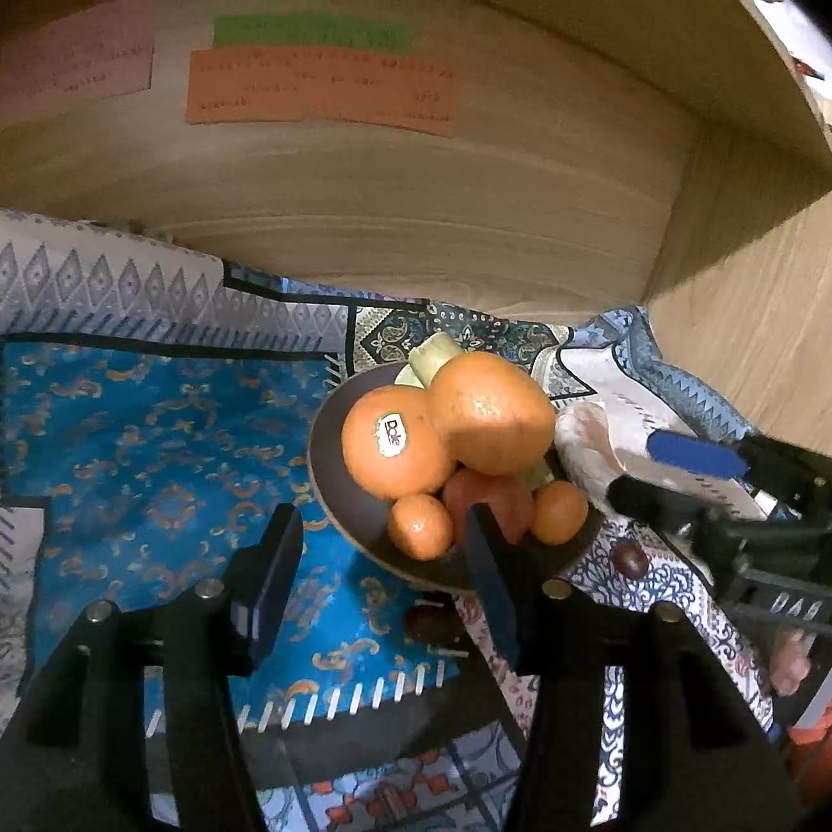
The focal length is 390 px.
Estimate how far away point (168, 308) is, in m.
0.187
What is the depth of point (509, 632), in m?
0.072
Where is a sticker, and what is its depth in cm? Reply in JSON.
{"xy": [392, 434], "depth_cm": 19.2}
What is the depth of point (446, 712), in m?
0.135
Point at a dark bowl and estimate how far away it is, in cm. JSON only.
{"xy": [360, 515], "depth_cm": 20.2}
